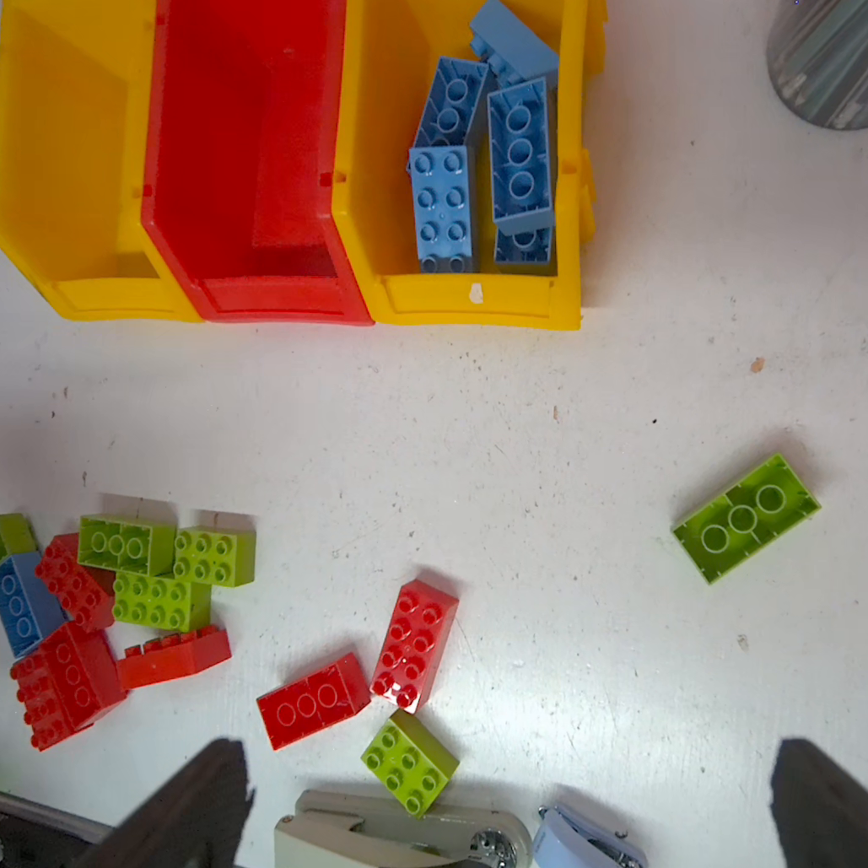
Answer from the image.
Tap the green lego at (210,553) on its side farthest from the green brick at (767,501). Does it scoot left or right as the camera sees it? right
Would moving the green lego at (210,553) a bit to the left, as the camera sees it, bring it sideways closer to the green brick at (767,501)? no
